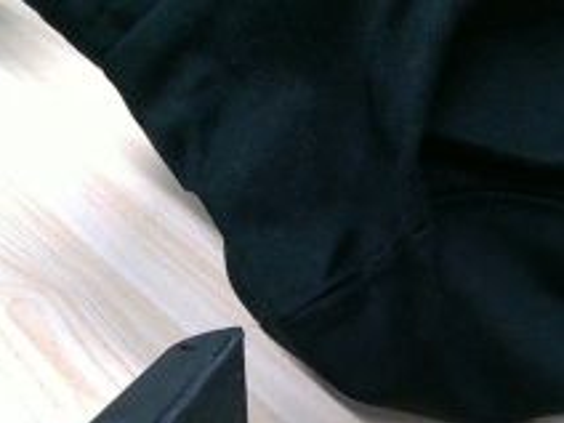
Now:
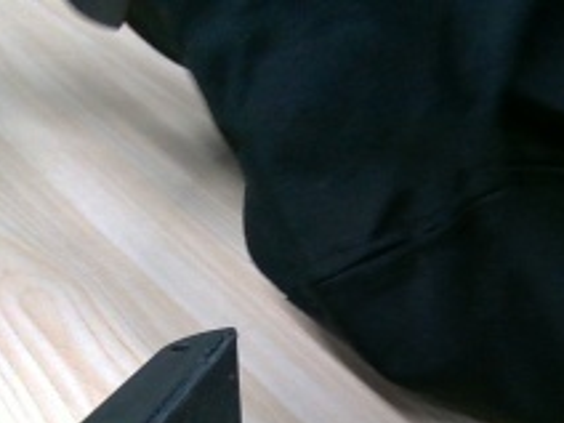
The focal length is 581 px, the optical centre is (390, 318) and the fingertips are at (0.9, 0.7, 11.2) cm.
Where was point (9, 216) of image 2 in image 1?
out of view
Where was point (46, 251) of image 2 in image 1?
[32, 262]
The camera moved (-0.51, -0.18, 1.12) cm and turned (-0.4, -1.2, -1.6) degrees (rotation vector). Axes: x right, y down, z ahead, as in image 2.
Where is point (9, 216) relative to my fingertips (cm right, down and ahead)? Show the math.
Same point in image 1: out of view, so can't triangulate
Depth ≈ 23.2 cm
Right of the camera ≈ -15.4 cm
Down from the camera ≈ -4.1 cm
Offset = (right, down, depth) − fingertips = (-15.4, -4.1, 23.2) − (0.9, 0.7, 11.2) = (-16.3, -4.8, 12.0) cm
Would the fingertips close on that exact spot? no
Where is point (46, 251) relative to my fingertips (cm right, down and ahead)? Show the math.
Same point in image 1: (32, 262)
Lens distortion: small
Without the rotation = (32, 262) rotated by (0.4, 1.2, 1.6) degrees = (50, 249)
Disparity in x = 50 − 46 = 4 px, too small to triangulate
Depth ≈ 21.9 cm
Right of the camera ≈ -13.1 cm
Down from the camera ≈ -2.6 cm
Offset = (right, down, depth) − fingertips = (-13.1, -2.6, 21.9) − (0.9, 0.7, 11.2) = (-14.0, -3.3, 10.7) cm
Would the fingertips close on that exact spot? no
